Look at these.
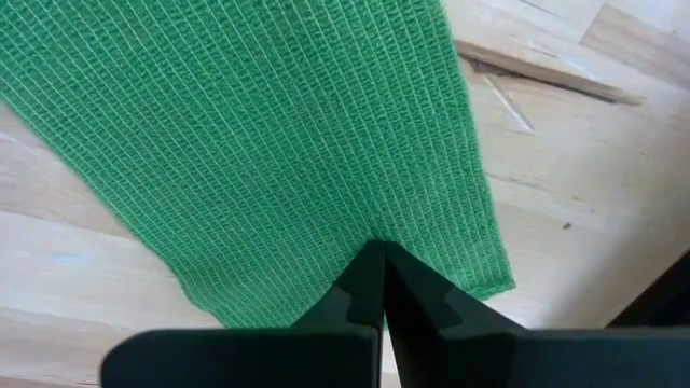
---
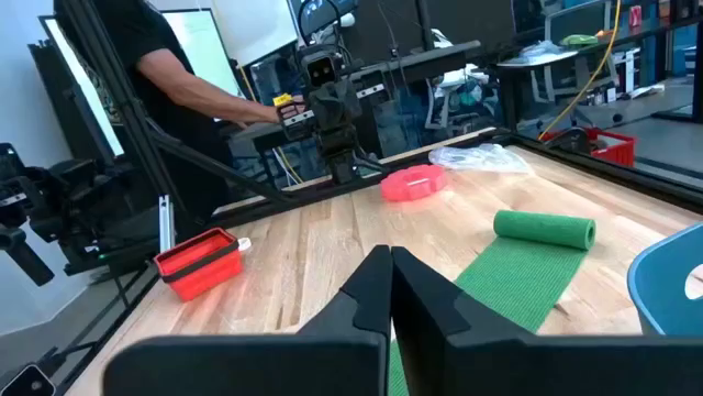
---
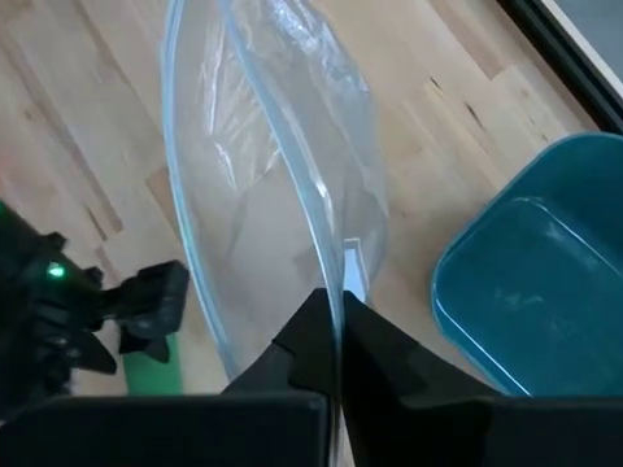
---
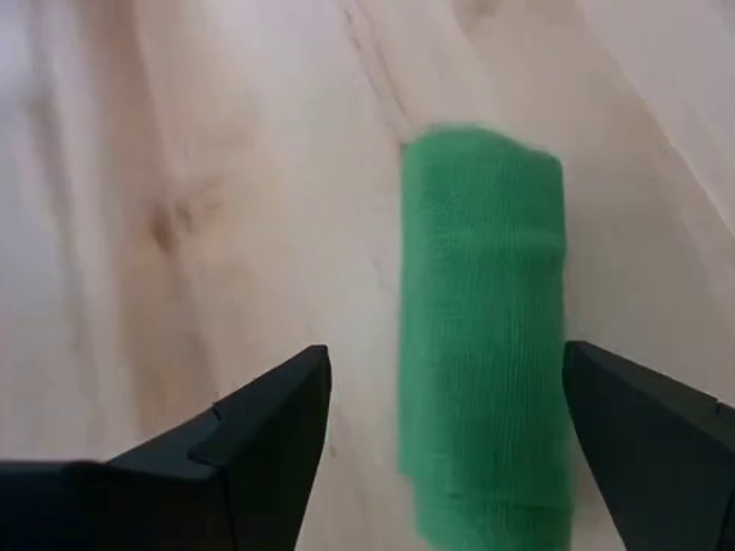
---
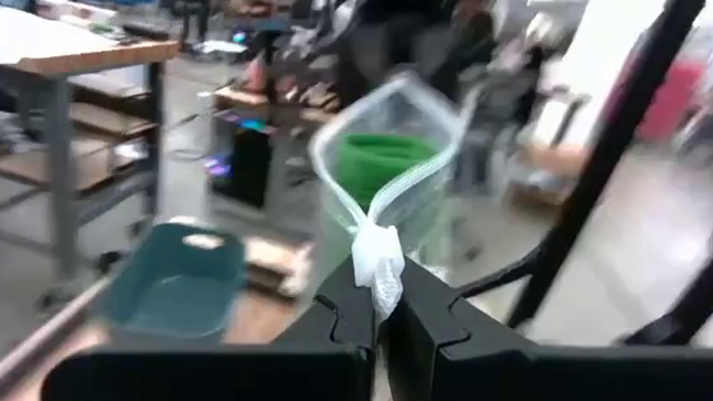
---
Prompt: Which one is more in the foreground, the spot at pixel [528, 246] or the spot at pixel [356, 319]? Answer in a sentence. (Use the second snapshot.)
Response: Of the spot at pixel [528, 246] and the spot at pixel [356, 319], nearest the camera position is the spot at pixel [356, 319].

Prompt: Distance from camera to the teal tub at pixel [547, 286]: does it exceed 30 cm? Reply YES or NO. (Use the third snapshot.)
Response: YES.

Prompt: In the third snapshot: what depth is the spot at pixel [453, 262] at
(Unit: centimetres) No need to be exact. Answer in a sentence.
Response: The distance from the camera to the spot at pixel [453, 262] is 41 cm.

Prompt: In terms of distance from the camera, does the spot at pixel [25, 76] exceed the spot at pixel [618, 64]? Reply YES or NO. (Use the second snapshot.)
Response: NO.

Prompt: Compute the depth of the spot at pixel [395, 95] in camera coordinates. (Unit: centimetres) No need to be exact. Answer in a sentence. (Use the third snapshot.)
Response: The spot at pixel [395, 95] sits 43 cm from the camera.

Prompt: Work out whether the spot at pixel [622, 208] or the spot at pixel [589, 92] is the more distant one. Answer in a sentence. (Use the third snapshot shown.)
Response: Of the spot at pixel [622, 208] and the spot at pixel [589, 92], the one farther from the camera is the spot at pixel [589, 92].

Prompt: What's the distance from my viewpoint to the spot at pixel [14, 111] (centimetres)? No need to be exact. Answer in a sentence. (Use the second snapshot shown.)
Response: Measured from the camera, the spot at pixel [14, 111] is 235 cm away.

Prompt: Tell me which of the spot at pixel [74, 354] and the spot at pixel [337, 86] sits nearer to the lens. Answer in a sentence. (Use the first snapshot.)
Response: The nearer to the camera, of the spot at pixel [74, 354] and the spot at pixel [337, 86], is the spot at pixel [337, 86].

